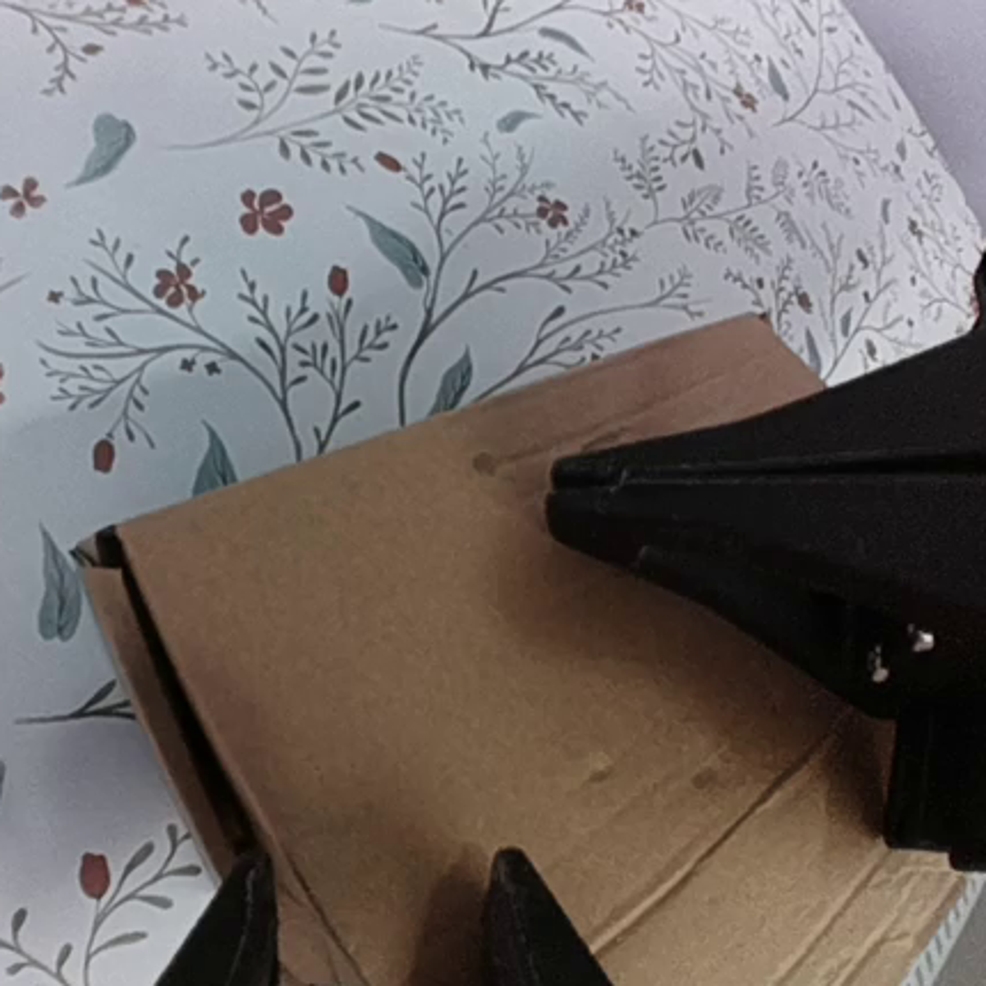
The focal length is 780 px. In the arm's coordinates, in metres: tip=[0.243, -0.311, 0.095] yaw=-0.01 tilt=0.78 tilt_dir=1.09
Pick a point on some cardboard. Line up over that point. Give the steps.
Cardboard: pixel (390, 689)
Going straight down, the gripper lands at: (378, 886)
Error right in the picture ≈ 0.007 m
Error up in the picture ≈ 0.026 m
Picture right, in the arm's axes = (cos(yaw), sin(yaw)) = (cos(-0.01), sin(-0.01)) = (1.000, -0.010)
Picture up, in the arm's axes = (-sin(yaw), cos(yaw)) = (0.010, 1.000)
Move = error right × picture right + error up × picture up = 0.007 × (1.000, -0.010) + 0.026 × (0.010, 1.000) = (0.007, 0.026) m
Goal = tip + move = (0.243, -0.311) + (0.007, 0.026) = (0.250, -0.285) m
Distance to move = √(0.007² + 0.026²) = 0.027 m
Lined up before moving (within 0.02 m)? 0.027 ≥ 0.02, so no
